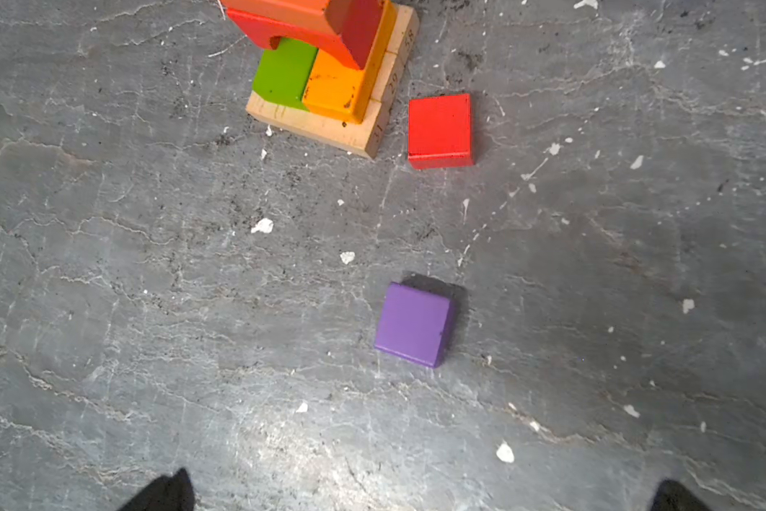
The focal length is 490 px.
> I'm about to grab the purple cube at (415, 317). How wide is it? Answer in centimeters. A rough figure will do. Leave out the unit.
3
> From the camera, how far is the purple cube at (415, 317)? Answer in centimeters. A rough figure will do. Leave out the unit.
22
> How wide do my fingers need to spread to hold the red cube at (440, 116)? Answer in centimeters. A rough figure will do. Leave out the unit.
3
